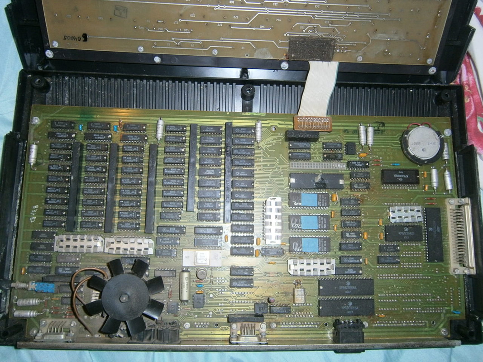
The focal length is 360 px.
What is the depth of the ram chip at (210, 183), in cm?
32.8
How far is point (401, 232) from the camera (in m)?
0.33
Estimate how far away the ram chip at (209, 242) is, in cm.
32.2
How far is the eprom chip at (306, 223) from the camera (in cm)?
32.8
